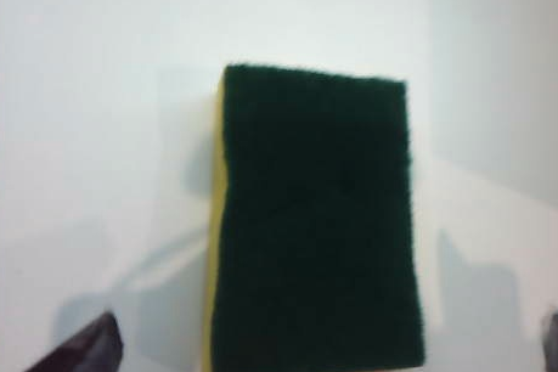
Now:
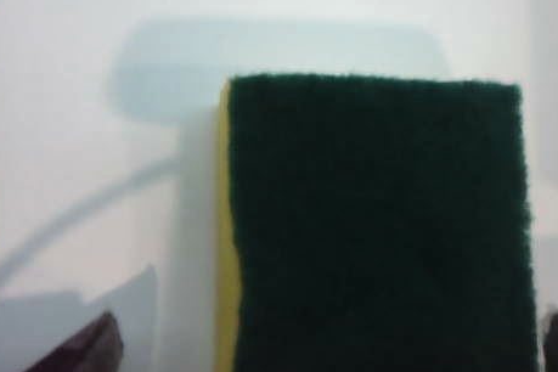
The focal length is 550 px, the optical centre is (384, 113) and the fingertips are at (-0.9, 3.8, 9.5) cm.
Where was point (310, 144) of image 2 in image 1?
[269, 104]
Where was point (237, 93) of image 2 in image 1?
[229, 73]
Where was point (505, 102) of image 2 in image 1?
[396, 91]
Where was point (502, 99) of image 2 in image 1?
[395, 89]
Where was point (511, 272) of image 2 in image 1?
[396, 193]
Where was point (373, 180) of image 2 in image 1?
[308, 130]
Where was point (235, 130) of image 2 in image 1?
[227, 94]
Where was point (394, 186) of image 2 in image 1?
[321, 135]
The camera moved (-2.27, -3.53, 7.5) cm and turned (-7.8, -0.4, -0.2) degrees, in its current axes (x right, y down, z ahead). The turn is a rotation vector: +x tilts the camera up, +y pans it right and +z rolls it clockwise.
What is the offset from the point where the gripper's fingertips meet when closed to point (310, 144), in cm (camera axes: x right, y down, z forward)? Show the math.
Match in image 1: (269, 104)
Lens distortion: small
Corrected for the turn = (269, 104) rotated by (7.8, 0.4, 0.2) degrees = (272, 28)
Parallax in y = 28 - 144 = -116 px
Pixels from centre = 28 - 113 = -85 px
Depth = (focal length · move down - pixels from centre · move ahead) / parallax = (550 · (-3.53) - (-85) · 7.5) / (-116) = (-1941.5 - (-637.5)) / (-116) = -1304 / (-116) = 11.2 cm
Right of the camera = (x - centre x) · depth / focal length = (310 - 384) · 11.2 / 550 = -1.5 cm
Down from the camera = (y - centre y) · depth / focal length = (144 - 113) · 11.2 / 550 = 0.6 cm
From the fingertips = (right, down, depth) - fingertips = (-1.5, 0.6, 11.2) - (-0.9, 3.8, 9.5) = (-0.6, -3.2, 1.7) cm
Between the fingers? no
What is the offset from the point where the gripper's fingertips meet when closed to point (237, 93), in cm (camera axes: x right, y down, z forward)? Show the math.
Match in image 1: (229, 73)
Lens distortion: small
Corrected for the turn = (229, 73) rotated by (7.8, 0.4, 0.2) degrees = (230, -4)
Parallax in y = -4 - 93 = -97 px
Pixels from centre = -4 - 113 = -117 px
Depth = (focal length · move down - pixels from centre · move ahead) / parallax = (550 · (-3.53) - (-117) · 7.5) / (-97) = (-1941.5 - (-877.5)) / (-97) = -1064 / (-97) = 11.0 cm
Right of the camera = (x - centre x) · depth / focal length = (237 - 384) · 11.0 / 550 = -2.9 cm
Down from the camera = (y - centre y) · depth / focal length = (93 - 113) · 11.0 / 550 = -0.4 cm
From the fingertips = (right, down, depth) - fingertips = (-2.9, -0.4, 11.0) - (-0.9, 3.8, 9.5) = (-2.0, -4.2, 1.5) cm
Between the fingers? no
